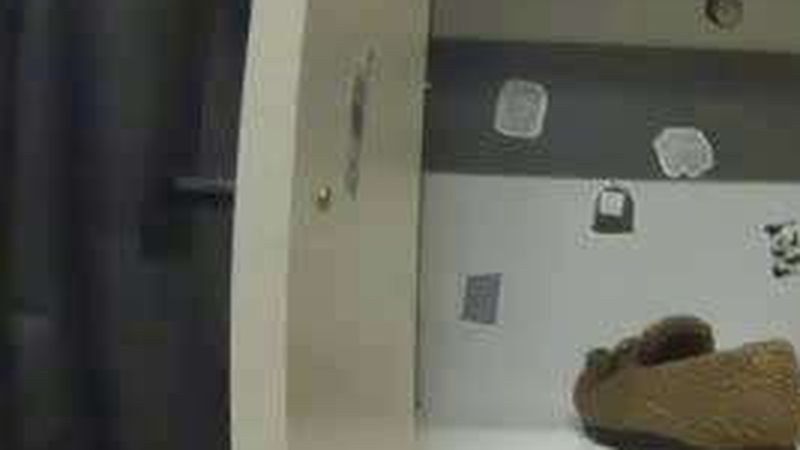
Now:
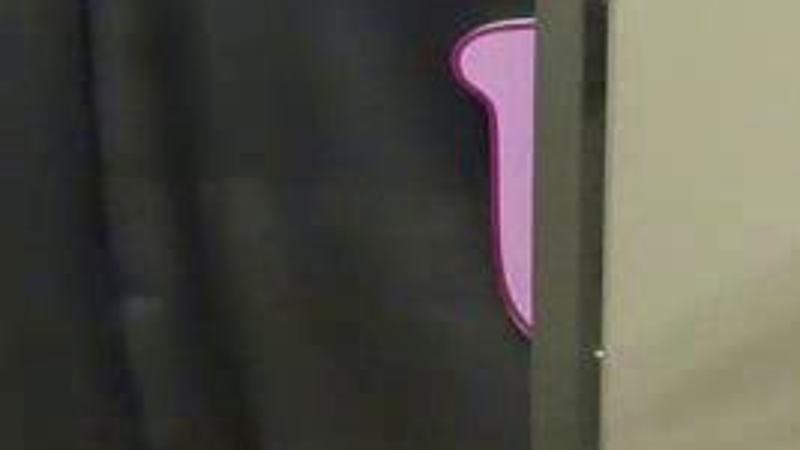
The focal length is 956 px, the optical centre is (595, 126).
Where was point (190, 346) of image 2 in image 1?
[65, 364]
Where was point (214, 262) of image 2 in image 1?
[90, 297]
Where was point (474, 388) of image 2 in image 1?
hidden
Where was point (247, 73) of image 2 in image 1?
[131, 141]
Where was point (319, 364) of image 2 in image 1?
[171, 390]
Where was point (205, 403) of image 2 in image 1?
[73, 416]
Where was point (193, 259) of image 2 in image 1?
[74, 291]
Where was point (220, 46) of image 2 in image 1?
[112, 119]
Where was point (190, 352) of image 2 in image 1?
[64, 369]
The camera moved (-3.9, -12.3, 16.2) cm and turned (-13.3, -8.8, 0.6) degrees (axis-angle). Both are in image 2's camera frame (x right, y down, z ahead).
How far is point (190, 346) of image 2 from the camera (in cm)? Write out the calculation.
In image 1: (65, 364)
Lens distortion: too large to triangulate
Depth by eye: about 63.3 cm
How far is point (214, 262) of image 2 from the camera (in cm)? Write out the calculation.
In image 1: (90, 297)
Lens distortion: too large to triangulate
Depth by eye: about 66.0 cm
